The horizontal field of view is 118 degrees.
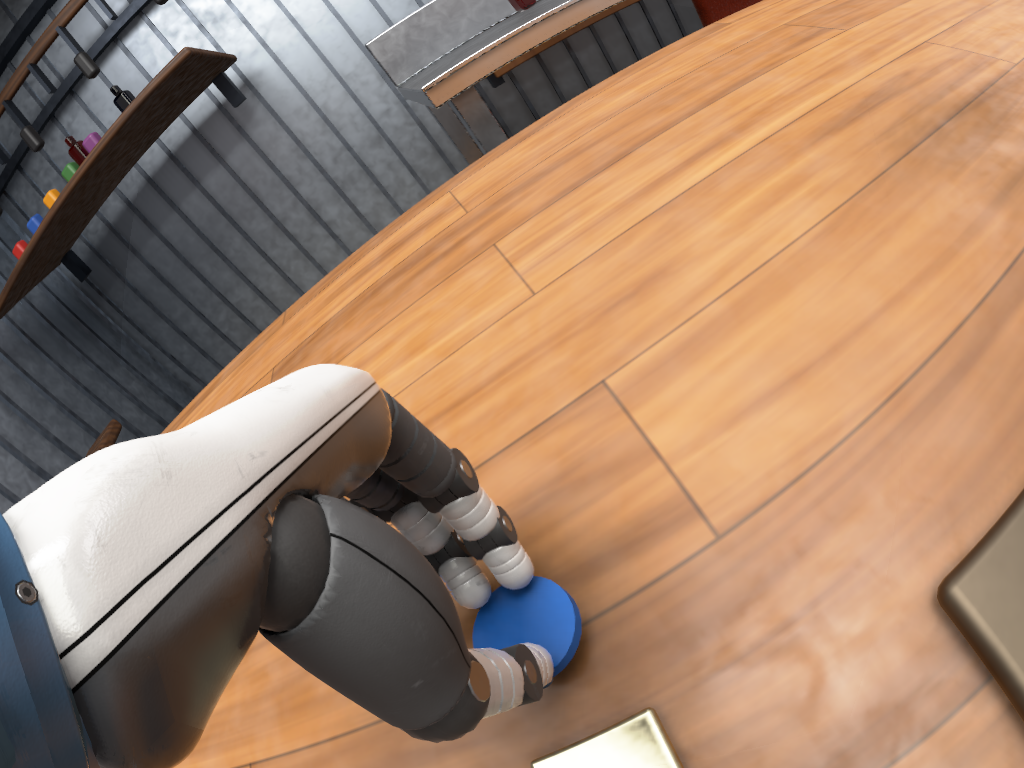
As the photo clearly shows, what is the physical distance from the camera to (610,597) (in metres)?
0.234

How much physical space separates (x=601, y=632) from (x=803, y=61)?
27.17 inches

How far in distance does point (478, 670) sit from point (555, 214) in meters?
0.478

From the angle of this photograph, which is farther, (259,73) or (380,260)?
(259,73)

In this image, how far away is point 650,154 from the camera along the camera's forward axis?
0.502 metres

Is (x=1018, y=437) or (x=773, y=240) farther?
(x=773, y=240)

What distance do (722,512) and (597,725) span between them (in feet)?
0.399

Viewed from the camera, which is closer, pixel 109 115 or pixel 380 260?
pixel 380 260

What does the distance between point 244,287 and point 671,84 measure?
2564mm

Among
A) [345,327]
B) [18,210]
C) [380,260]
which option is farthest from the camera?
[18,210]

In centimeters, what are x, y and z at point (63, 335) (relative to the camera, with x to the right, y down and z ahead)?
(-234.1, -25.3, 185.1)

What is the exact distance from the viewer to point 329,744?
250mm

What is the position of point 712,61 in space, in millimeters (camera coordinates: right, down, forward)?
(306, -492, 608)

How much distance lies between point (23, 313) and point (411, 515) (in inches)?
111.99

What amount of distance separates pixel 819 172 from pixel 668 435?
0.911ft

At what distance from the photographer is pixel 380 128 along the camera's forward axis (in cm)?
224.9

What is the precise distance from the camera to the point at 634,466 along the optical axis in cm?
27.7

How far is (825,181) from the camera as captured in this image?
0.332 metres

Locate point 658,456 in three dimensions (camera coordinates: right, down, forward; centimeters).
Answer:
(8.3, 4.1, 27.3)

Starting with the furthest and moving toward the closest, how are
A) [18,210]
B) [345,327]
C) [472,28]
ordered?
[18,210] → [472,28] → [345,327]

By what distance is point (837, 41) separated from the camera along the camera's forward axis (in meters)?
0.473

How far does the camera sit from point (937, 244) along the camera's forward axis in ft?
0.784

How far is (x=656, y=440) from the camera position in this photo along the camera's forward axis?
0.919 feet
